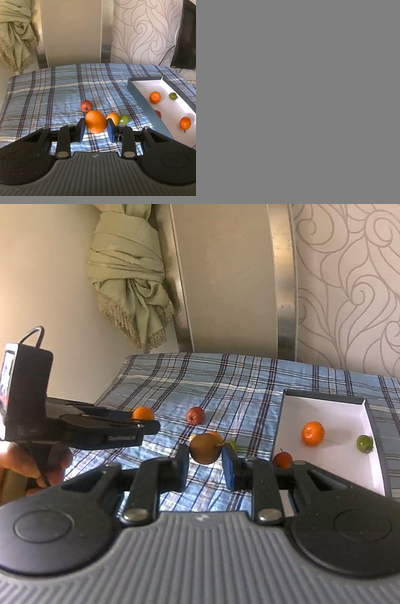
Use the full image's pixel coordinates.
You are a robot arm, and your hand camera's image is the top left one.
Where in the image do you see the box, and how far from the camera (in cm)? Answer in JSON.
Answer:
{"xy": [140, 97], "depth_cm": 31.8}

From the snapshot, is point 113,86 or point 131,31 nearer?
point 113,86

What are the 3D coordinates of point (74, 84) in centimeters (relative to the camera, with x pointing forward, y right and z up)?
(40.7, -8.7, 4.9)

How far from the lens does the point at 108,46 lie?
1.743ft

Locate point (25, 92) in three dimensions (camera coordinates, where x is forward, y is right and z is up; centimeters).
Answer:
(36.3, -27.6, 1.8)

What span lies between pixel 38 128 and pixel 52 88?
0.568 feet

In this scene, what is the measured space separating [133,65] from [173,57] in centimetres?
37.0

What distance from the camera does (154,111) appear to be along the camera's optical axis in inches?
10.17

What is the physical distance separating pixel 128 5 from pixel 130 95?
49.0cm

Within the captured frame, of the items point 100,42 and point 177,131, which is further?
point 100,42

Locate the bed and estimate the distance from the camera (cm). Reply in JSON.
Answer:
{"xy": [51, 93], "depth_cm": 36.4}

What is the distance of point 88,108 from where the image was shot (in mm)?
299

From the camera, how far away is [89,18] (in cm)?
43.0

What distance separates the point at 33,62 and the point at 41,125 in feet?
1.316

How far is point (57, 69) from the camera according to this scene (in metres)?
0.428

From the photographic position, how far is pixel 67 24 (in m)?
0.432

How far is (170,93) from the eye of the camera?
1.154ft

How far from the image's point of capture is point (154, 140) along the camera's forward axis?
3.12 inches

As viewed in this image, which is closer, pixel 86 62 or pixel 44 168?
pixel 44 168
